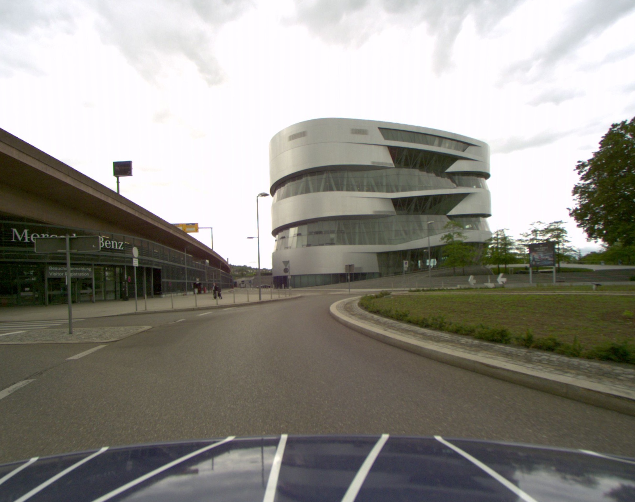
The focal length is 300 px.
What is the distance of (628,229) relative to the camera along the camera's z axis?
43.8 metres

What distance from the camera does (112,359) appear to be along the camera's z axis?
6300 millimetres

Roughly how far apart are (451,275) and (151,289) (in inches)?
2388

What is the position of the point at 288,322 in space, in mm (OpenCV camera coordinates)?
(-1201, 2781, 11356)

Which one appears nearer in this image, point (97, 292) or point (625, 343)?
point (625, 343)

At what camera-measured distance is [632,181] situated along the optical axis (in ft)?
144

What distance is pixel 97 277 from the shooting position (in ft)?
112

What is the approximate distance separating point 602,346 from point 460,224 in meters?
71.4

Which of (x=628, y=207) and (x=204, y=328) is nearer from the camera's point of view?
(x=204, y=328)

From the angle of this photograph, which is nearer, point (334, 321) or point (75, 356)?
point (75, 356)

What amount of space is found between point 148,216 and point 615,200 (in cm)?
6332

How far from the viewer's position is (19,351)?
7.04 meters

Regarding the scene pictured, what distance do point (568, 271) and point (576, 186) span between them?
64.3 feet

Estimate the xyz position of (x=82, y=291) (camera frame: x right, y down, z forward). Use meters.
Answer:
(-25.09, 4.25, 28.89)

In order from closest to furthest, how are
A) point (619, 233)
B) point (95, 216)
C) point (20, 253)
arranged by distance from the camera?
point (20, 253) → point (95, 216) → point (619, 233)

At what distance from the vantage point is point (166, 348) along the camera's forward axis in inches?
291

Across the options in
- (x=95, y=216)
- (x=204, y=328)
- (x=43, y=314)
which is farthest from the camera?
(x=95, y=216)

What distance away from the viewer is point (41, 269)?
1071 inches

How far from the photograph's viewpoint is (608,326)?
24.2 feet

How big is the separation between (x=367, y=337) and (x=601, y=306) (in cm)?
757

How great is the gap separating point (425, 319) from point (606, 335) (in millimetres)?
3957

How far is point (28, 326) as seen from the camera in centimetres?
1206

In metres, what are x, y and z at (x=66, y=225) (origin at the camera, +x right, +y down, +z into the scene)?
(-25.41, -2.57, 27.85)
